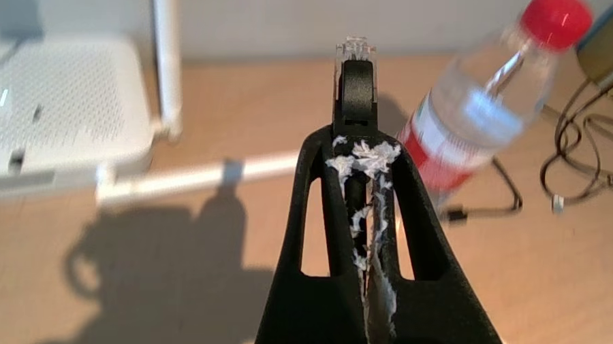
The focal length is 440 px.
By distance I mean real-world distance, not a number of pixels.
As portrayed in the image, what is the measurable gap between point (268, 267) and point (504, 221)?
0.788 feet

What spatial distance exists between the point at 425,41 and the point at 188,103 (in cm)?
27.9

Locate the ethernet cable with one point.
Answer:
(355,51)

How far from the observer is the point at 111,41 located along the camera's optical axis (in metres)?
0.39

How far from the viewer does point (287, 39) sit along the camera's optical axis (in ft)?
1.48

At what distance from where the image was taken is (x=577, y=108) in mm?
549

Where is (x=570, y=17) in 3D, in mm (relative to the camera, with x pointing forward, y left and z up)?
(214, -131, 77)

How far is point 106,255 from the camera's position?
32.2 cm

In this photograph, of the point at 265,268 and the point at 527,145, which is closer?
the point at 265,268

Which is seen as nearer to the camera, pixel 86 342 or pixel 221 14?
pixel 86 342

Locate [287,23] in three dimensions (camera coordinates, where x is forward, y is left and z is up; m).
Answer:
(0.431, 0.018, 0.146)

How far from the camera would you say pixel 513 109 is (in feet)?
0.81

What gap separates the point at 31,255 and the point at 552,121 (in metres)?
0.55

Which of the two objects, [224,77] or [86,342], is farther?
[224,77]

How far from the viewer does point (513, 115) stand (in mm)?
251

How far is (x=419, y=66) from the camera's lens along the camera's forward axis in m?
0.53

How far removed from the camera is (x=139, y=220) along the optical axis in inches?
13.33

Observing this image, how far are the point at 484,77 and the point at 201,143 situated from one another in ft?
0.85
